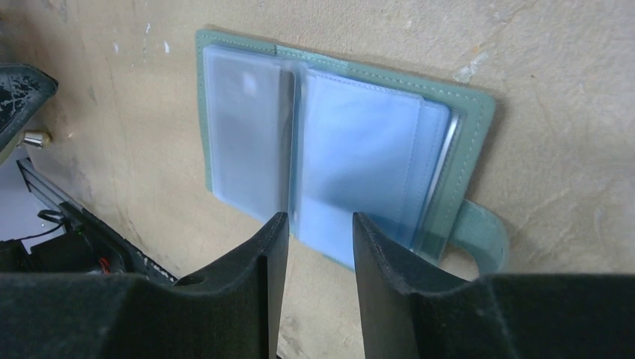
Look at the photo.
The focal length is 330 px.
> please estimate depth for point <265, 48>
~15.9 cm
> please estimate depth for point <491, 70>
~10.8 cm
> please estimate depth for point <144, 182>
~30.5 cm
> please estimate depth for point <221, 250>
~26.2 cm
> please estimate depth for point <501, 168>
~11.7 cm
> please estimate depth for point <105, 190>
~37.8 cm
